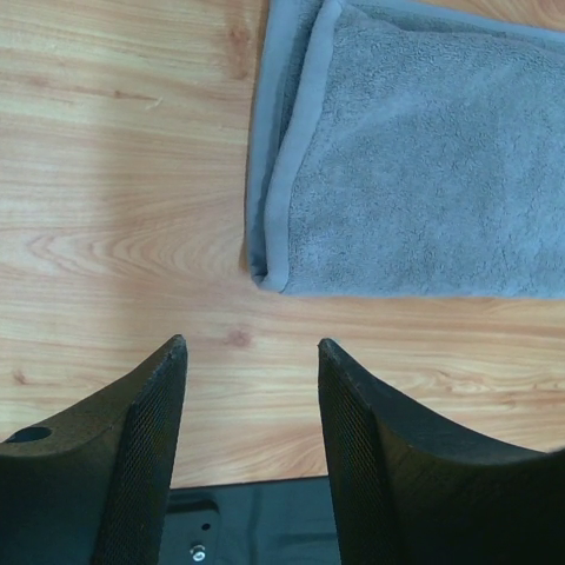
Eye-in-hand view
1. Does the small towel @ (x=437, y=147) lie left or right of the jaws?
Right.
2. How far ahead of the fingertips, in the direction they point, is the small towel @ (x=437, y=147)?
17cm.
